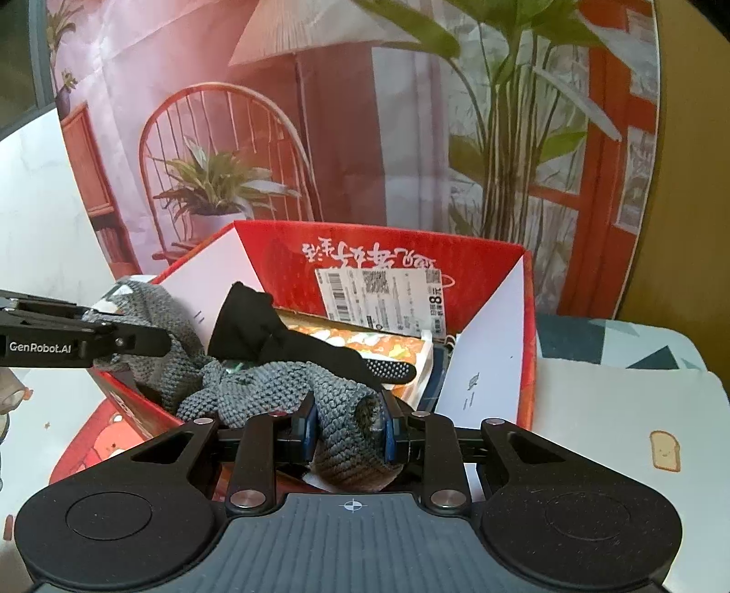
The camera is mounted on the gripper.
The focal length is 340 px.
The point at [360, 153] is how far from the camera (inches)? Roughly 17.9in
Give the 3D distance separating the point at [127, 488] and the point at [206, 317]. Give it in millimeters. Roughly 306mm
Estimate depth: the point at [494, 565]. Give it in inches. Roughly 1.5in
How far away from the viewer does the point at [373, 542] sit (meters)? Roughly 0.047m
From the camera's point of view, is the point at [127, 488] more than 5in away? Nope
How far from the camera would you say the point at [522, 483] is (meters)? Roughly 0.057m
